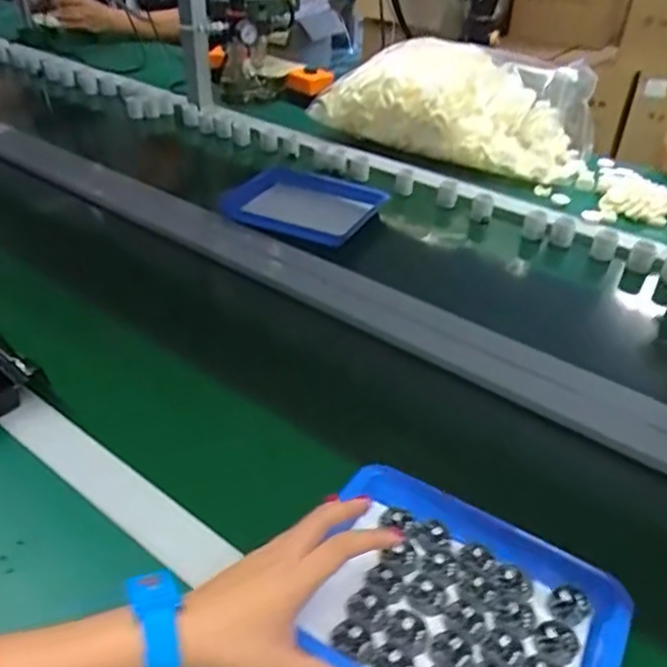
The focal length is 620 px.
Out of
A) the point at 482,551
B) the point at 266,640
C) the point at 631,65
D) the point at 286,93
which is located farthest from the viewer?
the point at 631,65

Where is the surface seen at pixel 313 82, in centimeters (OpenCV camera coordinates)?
(-4.0, -50.2, 124.8)

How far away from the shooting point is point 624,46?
2.348m

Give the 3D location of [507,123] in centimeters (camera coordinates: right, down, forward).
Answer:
(30.0, -36.1, 107.2)

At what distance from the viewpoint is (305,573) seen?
384 millimetres

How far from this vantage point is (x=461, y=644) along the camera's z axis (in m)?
0.411

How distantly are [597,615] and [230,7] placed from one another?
1.095 metres

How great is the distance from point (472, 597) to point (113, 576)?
26.1 centimetres

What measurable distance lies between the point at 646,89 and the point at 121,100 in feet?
6.605

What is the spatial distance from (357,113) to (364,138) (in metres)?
0.062

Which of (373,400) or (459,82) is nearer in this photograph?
(459,82)

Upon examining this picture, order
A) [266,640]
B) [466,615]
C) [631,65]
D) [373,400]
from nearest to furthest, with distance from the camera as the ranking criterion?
[266,640] < [466,615] < [373,400] < [631,65]

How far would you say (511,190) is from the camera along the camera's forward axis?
101.9cm

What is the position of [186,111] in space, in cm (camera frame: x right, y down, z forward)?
(-27.3, -41.2, 115.7)

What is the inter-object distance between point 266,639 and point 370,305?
1.350 ft

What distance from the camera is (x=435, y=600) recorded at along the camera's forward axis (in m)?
0.437

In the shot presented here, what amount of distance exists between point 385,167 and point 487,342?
45.8cm

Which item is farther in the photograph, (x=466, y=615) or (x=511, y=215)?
(x=511, y=215)

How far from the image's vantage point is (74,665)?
12.95 inches

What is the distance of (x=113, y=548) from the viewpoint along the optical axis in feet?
1.550

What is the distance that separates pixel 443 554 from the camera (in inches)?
18.49

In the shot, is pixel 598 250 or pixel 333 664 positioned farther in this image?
pixel 598 250

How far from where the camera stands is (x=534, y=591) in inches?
17.81
